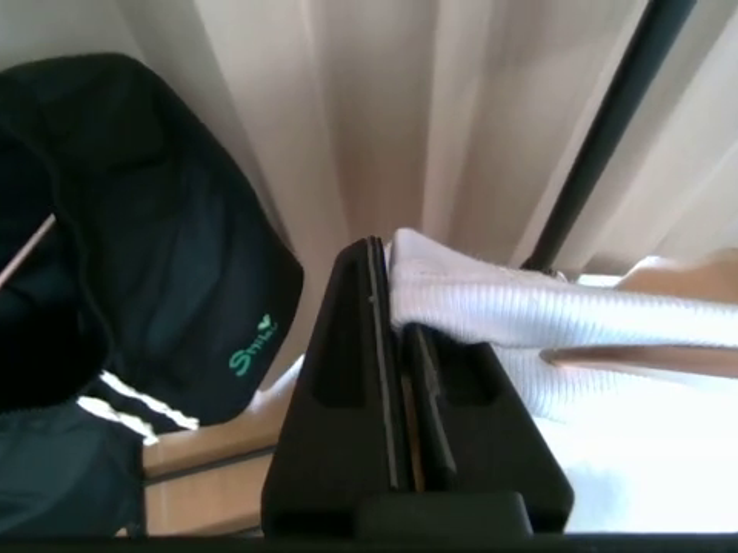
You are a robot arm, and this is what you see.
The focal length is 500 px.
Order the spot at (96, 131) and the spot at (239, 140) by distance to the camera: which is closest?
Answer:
The spot at (96, 131).
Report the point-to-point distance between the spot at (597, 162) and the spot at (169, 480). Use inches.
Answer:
46.0 inches.
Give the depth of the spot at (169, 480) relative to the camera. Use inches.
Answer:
45.3 inches.
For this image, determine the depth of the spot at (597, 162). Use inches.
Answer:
13.1 inches.
